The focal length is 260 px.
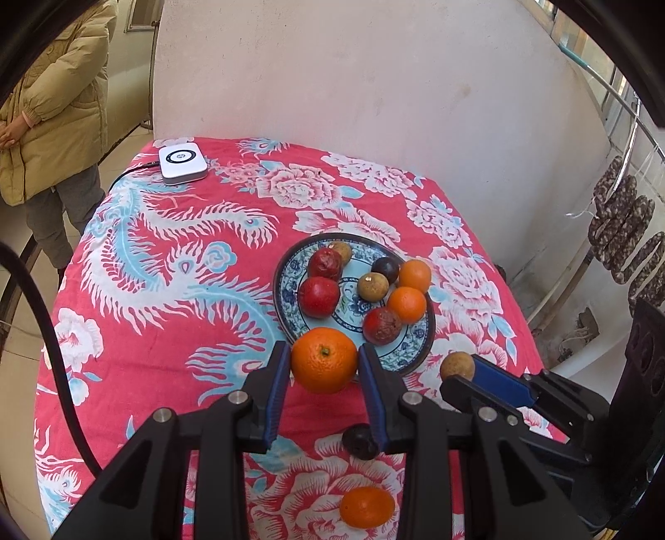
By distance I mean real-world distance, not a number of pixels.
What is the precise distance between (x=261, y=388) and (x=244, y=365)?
0.294 feet

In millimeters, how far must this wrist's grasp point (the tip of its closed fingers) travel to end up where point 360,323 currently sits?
86

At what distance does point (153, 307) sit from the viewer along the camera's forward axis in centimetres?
16.6

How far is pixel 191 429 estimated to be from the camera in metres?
0.064

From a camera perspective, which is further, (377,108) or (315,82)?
(377,108)

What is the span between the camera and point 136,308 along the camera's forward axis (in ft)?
0.532

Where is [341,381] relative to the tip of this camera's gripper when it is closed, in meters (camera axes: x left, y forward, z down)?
(-0.010, -0.017, 0.011)

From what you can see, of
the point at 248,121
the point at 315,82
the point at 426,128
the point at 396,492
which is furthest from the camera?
the point at 426,128

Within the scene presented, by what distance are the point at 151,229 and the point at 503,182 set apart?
0.734 m

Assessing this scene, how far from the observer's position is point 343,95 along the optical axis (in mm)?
323

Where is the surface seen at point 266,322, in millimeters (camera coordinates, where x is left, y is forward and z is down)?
(41, 190, 29)

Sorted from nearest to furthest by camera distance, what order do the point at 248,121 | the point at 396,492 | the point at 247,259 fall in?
the point at 396,492
the point at 247,259
the point at 248,121

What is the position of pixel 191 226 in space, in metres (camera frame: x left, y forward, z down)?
(0.127, 0.222, -0.057)

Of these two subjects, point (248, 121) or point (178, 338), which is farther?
point (248, 121)

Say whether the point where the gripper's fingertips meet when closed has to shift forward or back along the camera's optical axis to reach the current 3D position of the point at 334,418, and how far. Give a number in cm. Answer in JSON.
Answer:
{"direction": "forward", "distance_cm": 2.8}

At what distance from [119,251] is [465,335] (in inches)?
14.17

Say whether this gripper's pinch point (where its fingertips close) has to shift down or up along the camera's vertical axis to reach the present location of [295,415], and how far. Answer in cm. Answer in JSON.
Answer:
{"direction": "down", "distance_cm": 5.3}

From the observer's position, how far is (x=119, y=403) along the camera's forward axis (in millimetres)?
117

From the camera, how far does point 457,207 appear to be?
55.3 centimetres

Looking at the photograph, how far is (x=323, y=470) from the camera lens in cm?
13.3

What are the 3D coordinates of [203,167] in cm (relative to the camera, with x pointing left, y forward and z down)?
(14.4, 26.7, -14.5)

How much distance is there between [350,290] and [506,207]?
0.654 m

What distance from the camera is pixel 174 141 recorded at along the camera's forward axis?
313mm

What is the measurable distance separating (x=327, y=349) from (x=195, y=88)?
404 mm

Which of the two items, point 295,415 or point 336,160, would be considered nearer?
point 295,415

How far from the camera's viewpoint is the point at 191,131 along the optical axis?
1.049 ft

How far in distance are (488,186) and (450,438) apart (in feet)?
2.152
